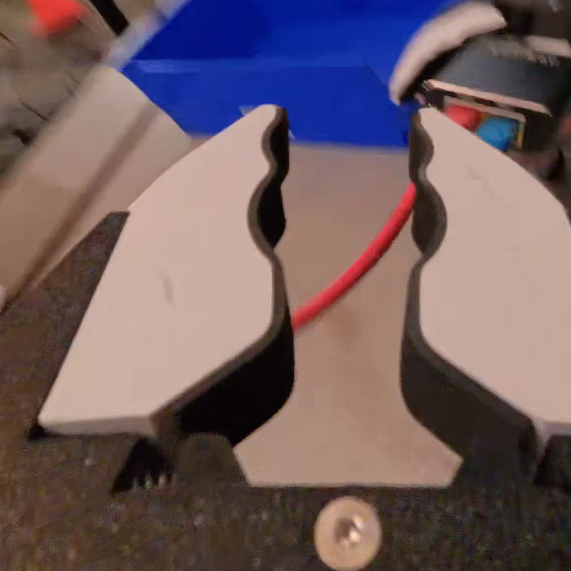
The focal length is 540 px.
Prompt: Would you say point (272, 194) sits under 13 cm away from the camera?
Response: yes

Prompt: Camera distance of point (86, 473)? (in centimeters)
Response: 6.6 cm

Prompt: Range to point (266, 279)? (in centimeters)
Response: 8.2 cm

